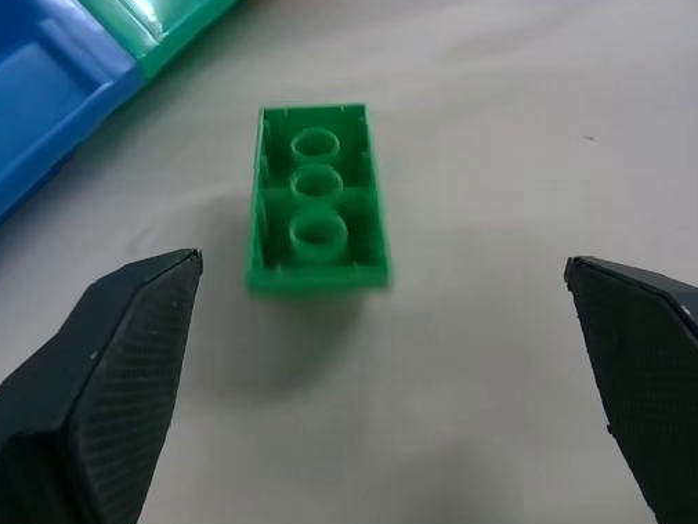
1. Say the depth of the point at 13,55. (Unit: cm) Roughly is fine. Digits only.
15
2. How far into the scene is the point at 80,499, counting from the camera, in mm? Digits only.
60
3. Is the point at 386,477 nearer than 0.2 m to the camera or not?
Yes
